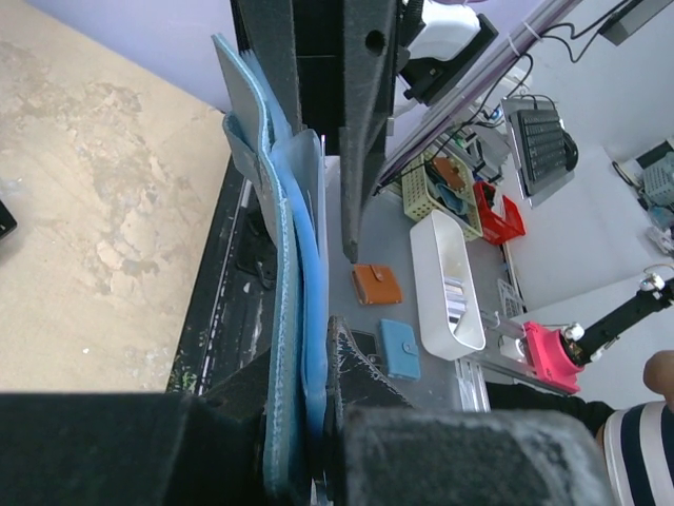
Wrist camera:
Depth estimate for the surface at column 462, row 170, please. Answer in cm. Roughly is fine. about 121 cm
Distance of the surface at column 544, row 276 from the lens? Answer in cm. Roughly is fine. about 288 cm
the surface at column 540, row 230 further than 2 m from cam yes
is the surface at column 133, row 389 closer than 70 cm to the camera yes
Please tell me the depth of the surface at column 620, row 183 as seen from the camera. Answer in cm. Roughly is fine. about 264 cm
